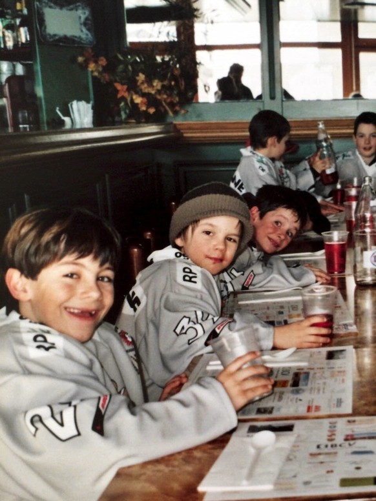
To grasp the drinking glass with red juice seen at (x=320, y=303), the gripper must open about 0.07 meters.
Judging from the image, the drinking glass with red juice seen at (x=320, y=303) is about 0.11 meters long.
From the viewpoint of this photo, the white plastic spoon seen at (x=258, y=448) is 1.53 meters away.
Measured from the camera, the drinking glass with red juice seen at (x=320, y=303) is 2.06 meters away.
